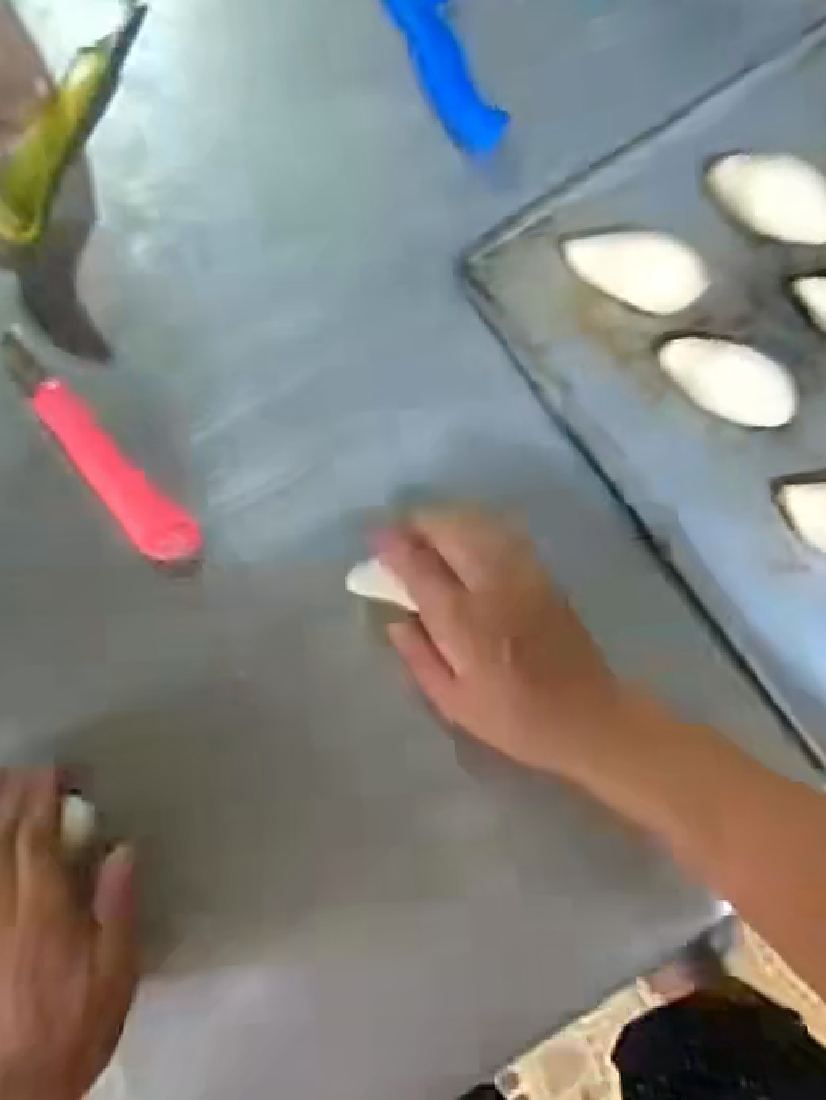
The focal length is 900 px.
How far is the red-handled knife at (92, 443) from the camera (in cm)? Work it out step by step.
Edges: (0, 340), (201, 554)
True size across the view ≈ 17.9 cm
Apparent size = sqrt((201 - 0)^2 + (554 - 340)^2) = 294 px
Depth = focal length * true size / apparent size = 900 * 17.9 / 294 = 54.8 cm
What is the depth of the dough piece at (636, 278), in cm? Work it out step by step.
Edges: (564, 240), (694, 304)
True size across the view ≈ 8.5 cm
Apparent size = sqrt((694 - 564)^2 + (304 - 240)^2) = 145 px
Depth = focal length * true size / apparent size = 900 * 8.5 / 145 = 52.8 cm
